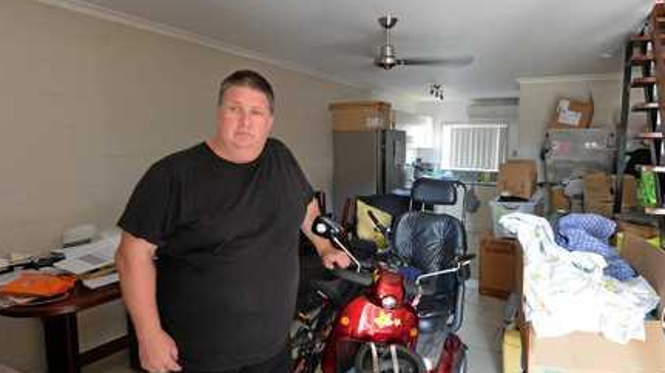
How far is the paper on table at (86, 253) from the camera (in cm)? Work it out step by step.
Edge pixels: (53, 265), (118, 243)
Real size ≈ 39.1 cm
Size in the image = sqrt((118 - 53)^2 + (265 - 243)^2) = 69 px
Focal length ≈ 370 px
Depth = focal length * real size / size in the image = 370 * 39.1 / 69 = 209.7 cm
